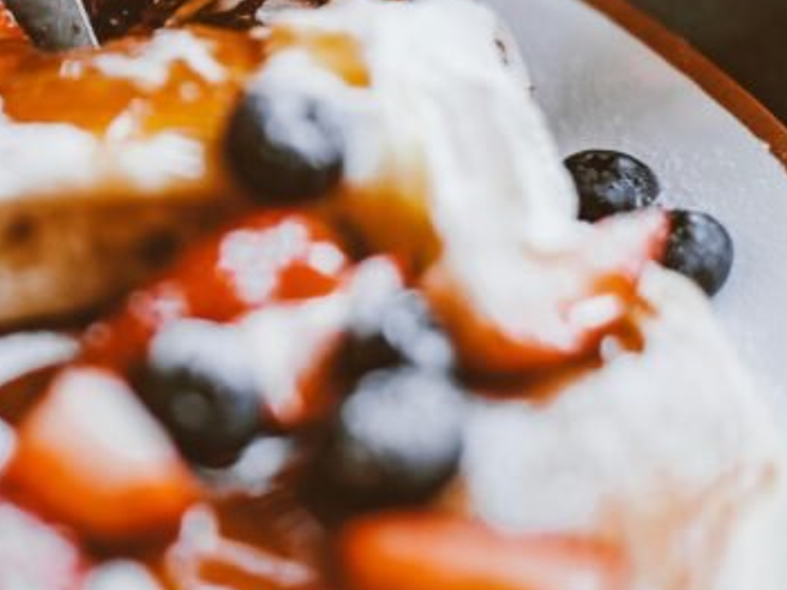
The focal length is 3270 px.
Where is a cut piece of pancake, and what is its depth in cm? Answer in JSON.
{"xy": [1, 142], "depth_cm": 38.4}
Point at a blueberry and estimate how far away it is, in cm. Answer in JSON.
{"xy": [391, 443], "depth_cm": 34.7}
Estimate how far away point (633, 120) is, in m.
0.410
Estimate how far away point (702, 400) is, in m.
0.361
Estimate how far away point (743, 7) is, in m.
0.453
